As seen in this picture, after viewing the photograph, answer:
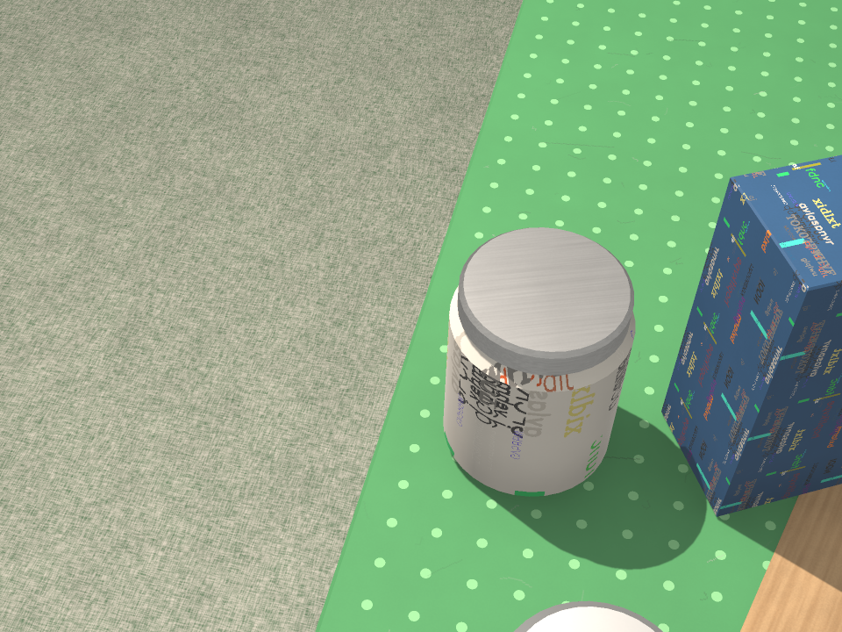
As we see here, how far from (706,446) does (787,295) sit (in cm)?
12.1

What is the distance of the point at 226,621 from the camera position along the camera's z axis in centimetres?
144.2

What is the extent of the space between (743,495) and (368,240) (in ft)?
4.485

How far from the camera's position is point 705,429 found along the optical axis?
53.8cm

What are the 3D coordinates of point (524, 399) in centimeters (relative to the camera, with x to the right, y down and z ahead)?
(4.3, 3.5, 49.1)

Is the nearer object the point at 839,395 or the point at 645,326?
the point at 839,395

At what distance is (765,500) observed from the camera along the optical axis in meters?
0.548

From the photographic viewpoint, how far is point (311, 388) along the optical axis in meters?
1.676

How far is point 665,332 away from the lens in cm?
62.1

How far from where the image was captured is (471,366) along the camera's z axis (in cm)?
49.6

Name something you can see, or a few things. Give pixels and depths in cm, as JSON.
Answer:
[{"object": "jar", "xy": [536, 360], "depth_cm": 47.5}]

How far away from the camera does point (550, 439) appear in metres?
0.511

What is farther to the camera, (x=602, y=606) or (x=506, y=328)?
(x=506, y=328)

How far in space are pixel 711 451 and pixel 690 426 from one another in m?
0.021

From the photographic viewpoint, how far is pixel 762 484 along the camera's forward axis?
0.535 meters

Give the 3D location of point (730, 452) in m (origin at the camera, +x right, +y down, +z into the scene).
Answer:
(0.136, 0.060, 0.518)

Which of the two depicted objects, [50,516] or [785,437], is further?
[50,516]

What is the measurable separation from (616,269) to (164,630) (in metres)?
1.089
